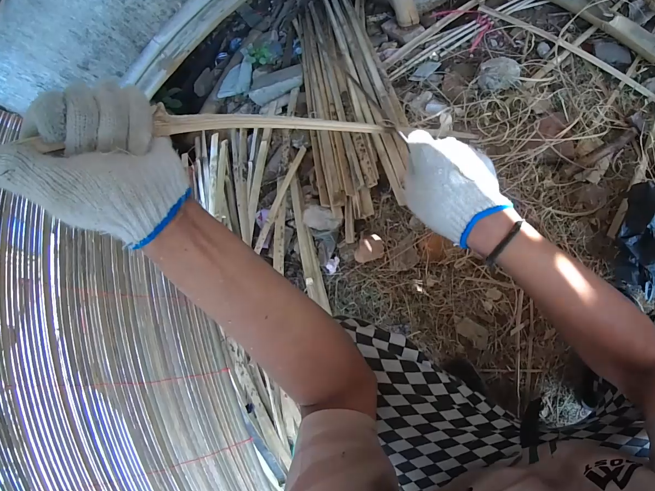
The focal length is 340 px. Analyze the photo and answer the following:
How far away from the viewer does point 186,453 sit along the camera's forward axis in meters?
0.57

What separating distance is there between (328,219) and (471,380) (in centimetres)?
48.8

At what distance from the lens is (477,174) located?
0.29 m

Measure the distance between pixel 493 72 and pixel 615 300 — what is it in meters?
0.64

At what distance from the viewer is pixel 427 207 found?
312 mm

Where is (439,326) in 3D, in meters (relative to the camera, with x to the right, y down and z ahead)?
(0.232, 0.172, 0.667)

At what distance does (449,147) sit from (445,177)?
0.04 meters

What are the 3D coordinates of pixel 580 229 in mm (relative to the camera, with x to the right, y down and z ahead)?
(501, -39, 537)

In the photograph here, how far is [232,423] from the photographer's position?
0.71m

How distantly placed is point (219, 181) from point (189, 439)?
2.143 ft

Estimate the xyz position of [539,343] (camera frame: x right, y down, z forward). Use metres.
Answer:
(0.414, 0.198, 0.555)

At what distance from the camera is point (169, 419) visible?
23.29 inches

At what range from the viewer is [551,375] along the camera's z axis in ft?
1.73

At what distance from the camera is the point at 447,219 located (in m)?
0.29

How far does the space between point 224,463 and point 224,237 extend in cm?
65.0

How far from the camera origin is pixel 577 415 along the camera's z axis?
482 mm

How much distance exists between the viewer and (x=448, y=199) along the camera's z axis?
29.0 cm
